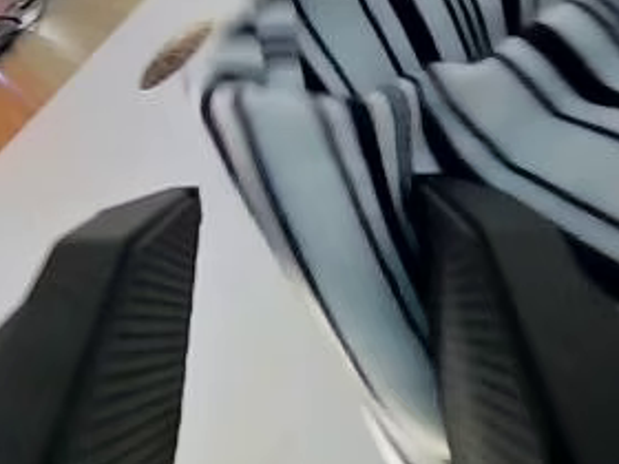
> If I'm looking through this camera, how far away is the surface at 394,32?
In this image, the depth of the surface at 394,32 is roughly 4.9 inches.
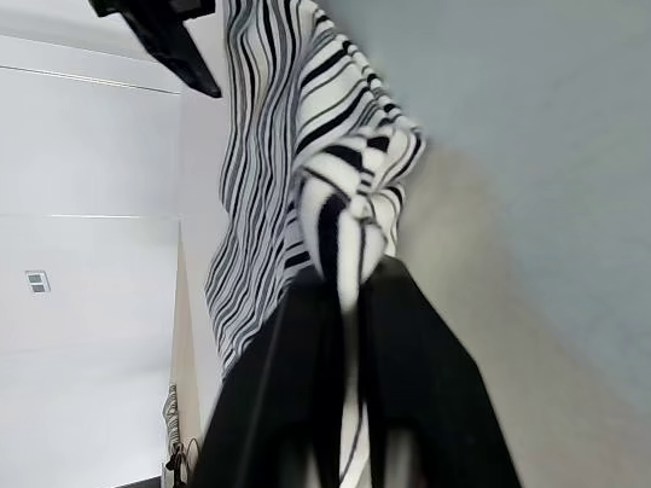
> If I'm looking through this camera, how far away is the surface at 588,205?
In this image, the depth of the surface at 588,205 is roughly 3.1 inches.
